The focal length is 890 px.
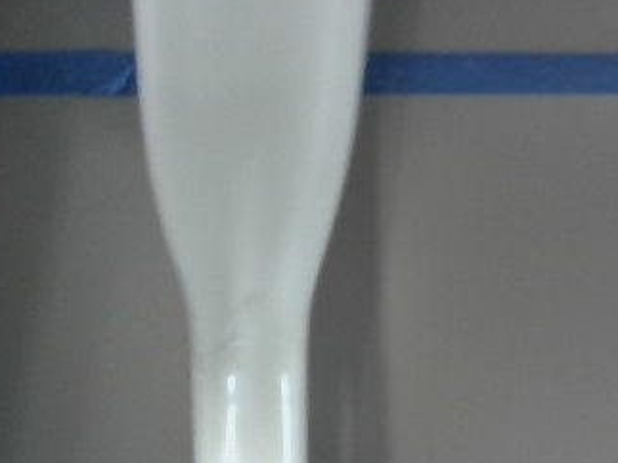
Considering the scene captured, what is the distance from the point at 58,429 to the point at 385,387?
0.309 feet

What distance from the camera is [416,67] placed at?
0.21 meters

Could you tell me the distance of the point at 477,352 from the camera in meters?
0.25

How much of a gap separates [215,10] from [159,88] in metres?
0.02

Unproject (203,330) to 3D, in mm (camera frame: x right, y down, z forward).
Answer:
(-26, 24, 213)

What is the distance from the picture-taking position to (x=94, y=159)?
0.687ft

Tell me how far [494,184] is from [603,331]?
0.201ft

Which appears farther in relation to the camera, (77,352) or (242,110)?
(77,352)

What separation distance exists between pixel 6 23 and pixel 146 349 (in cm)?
9.2

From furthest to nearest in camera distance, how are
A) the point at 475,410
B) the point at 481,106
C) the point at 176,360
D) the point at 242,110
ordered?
1. the point at 475,410
2. the point at 176,360
3. the point at 481,106
4. the point at 242,110

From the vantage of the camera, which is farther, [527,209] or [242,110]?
[527,209]

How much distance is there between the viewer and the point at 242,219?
0.647 ft

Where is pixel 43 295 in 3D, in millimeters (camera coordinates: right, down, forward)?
(-69, 16, 225)

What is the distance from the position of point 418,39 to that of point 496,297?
7.7 centimetres

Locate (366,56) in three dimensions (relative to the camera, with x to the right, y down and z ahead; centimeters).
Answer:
(1.3, -4.0, 20.7)

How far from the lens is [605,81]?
0.718 feet

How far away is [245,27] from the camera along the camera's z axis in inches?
6.88

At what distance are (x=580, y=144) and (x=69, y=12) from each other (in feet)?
0.41

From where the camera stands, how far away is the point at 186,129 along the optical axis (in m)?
0.19

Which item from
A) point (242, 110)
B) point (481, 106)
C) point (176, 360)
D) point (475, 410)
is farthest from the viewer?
point (475, 410)

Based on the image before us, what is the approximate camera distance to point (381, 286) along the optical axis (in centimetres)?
23.8

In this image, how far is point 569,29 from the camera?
0.692ft

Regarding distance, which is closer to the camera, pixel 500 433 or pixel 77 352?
pixel 77 352
